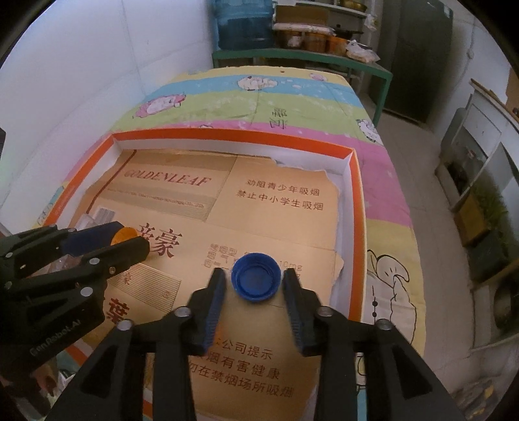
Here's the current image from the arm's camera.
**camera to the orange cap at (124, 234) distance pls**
13.4 cm

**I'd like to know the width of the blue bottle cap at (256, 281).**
3.0 cm

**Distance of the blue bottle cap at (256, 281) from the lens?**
11.9 cm

